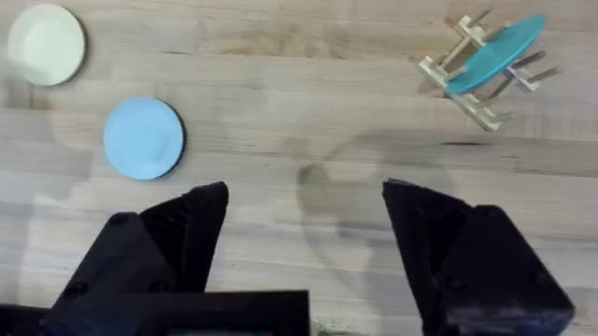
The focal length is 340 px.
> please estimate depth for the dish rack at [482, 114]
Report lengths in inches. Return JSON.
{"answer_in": 16.9}
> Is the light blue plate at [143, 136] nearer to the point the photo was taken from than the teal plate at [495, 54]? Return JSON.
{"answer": false}
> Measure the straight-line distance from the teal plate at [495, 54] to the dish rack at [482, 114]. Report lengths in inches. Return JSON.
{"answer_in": 3.4}
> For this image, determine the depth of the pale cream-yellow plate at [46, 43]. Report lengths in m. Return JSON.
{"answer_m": 0.485}
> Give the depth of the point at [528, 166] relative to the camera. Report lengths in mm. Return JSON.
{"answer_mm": 436}
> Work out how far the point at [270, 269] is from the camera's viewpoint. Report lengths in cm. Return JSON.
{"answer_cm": 46.7}
